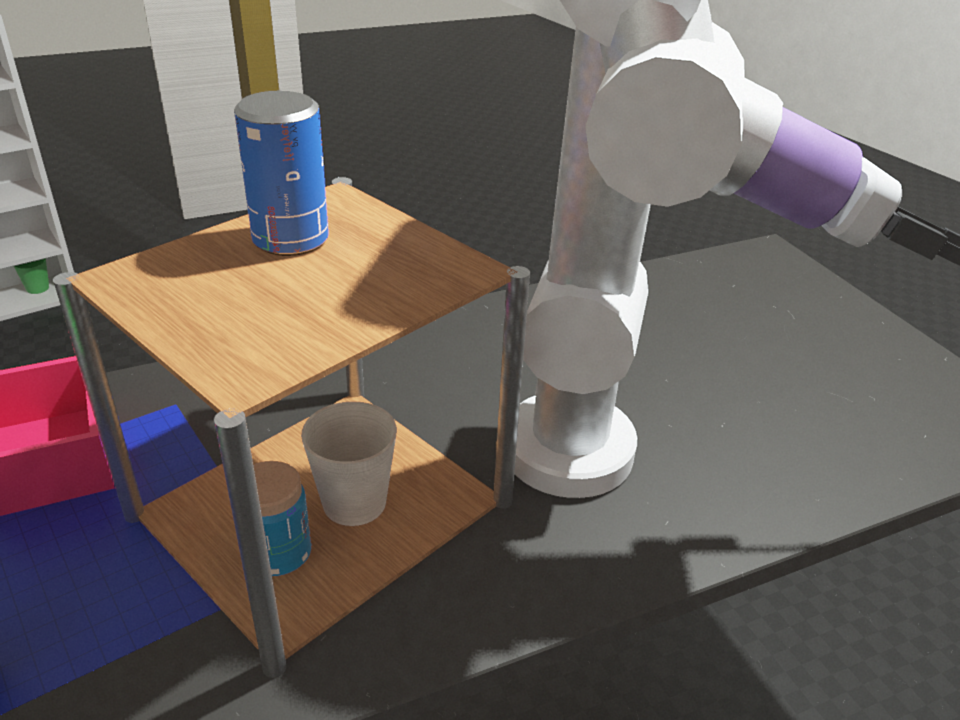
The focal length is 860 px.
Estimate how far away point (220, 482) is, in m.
0.884
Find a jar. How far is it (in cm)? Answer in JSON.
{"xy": [283, 515], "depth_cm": 74.7}
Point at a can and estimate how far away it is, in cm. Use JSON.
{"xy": [283, 171], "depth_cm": 68.3}
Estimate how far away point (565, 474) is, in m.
0.872
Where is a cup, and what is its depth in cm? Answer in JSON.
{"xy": [345, 441], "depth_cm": 86.4}
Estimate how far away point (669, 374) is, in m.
1.071
